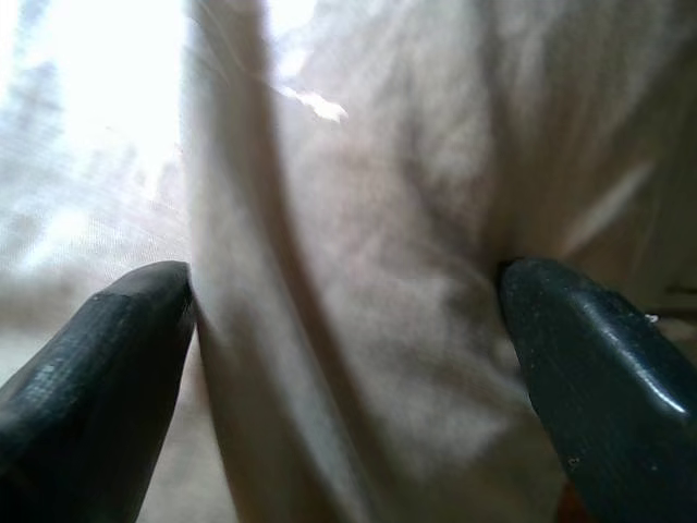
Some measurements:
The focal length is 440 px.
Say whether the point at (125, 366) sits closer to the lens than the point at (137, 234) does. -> yes
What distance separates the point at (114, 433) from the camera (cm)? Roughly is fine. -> ~6 cm
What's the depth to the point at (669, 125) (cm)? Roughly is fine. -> ~10 cm
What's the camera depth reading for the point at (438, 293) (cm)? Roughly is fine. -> ~9 cm
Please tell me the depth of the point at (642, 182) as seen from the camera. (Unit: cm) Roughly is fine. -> ~10 cm
